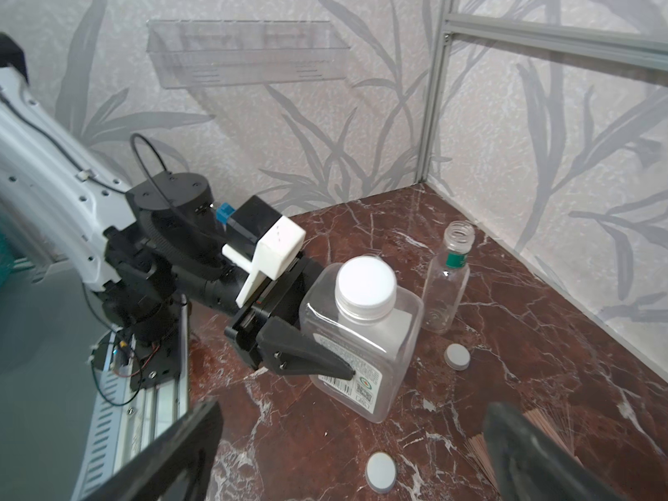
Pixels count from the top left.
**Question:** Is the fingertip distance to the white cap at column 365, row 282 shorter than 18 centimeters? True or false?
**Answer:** true

